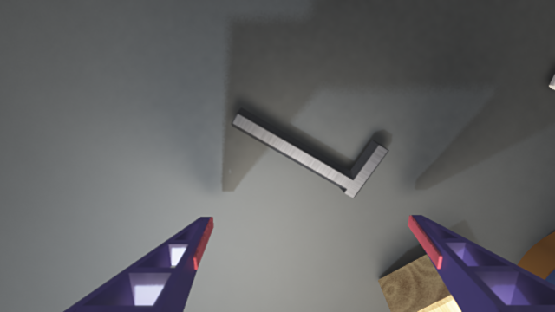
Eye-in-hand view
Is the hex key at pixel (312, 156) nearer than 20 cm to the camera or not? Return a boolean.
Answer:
true
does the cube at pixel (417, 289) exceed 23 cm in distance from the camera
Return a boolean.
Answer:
false
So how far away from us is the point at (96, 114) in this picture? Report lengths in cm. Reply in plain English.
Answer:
From the lens, the point at (96, 114) is about 13.8 cm away.
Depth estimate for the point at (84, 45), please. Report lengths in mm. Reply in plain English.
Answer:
Along the camera's viewing axis, the point at (84, 45) is 129 mm out.
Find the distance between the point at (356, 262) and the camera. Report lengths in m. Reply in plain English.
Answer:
From the viewpoint of this photo, the point at (356, 262) is 0.158 m away.
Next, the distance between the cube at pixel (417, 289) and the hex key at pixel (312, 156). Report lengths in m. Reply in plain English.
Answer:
The estimated distance from the hex key at pixel (312, 156) to the cube at pixel (417, 289) is 0.075 m.
